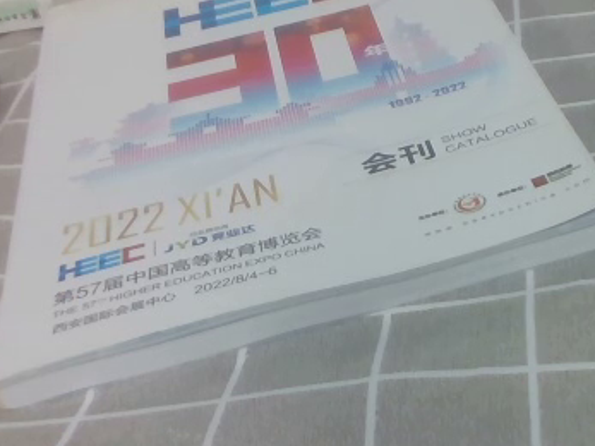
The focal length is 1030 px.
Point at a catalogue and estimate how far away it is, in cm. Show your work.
Position in the image: (280, 131)
Edge pixels: (16, 215), (535, 72)
Span in the image = sqrt((535 - 16)**2 + (215 - 72)**2) = 538 px
Physical span ~ 20.2 cm
Depth = focal length * physical span / span in the image = 1030 * 20.2 / 538 = 38.7 cm
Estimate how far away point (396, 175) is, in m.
0.36
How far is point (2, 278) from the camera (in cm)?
37.9
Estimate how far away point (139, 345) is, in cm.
32.9
